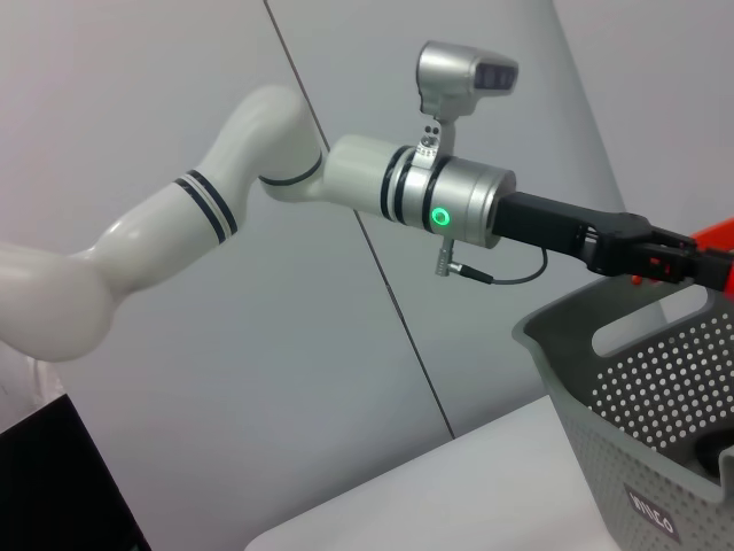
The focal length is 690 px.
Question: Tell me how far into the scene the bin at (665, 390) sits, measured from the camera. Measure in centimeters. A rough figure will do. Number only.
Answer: 61

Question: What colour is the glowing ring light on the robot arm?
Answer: Green

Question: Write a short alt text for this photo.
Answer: A white robot arm with a black gripper reaches over a perforated basket beside a plain wall.

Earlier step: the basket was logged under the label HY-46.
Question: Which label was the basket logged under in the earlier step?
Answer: The basket was logged under the label HY-46.

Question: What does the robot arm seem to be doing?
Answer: It seems to be moving a red item into or out of the basket.

